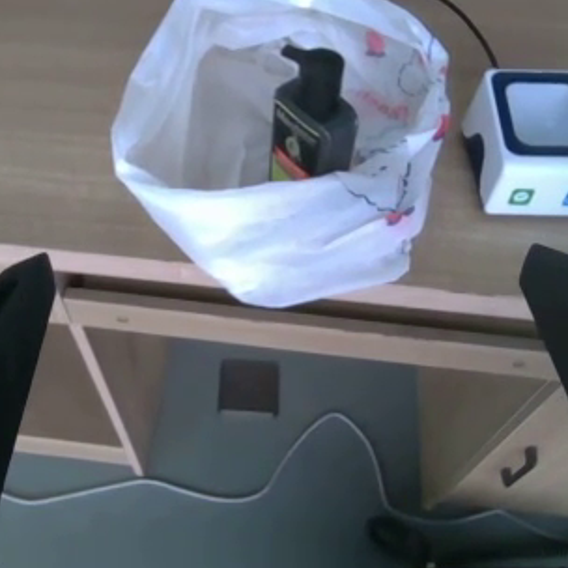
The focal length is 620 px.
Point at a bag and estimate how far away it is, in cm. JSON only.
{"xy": [296, 240], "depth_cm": 42.1}
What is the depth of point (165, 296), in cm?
60.0
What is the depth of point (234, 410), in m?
1.176
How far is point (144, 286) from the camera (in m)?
0.595
